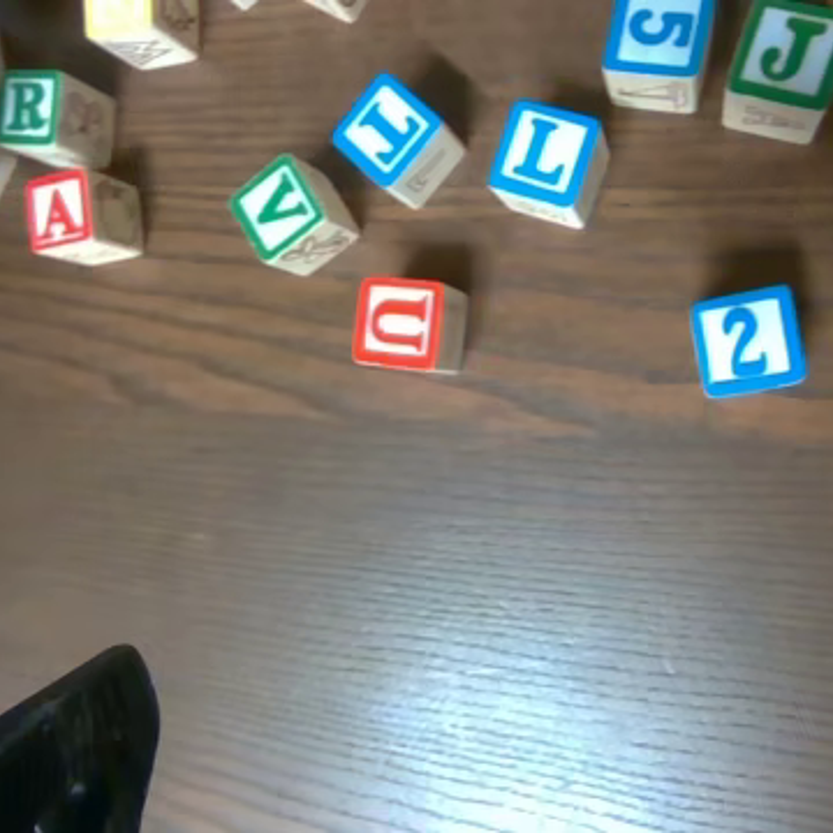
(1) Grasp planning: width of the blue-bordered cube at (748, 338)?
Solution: Probably around 30 millimeters.
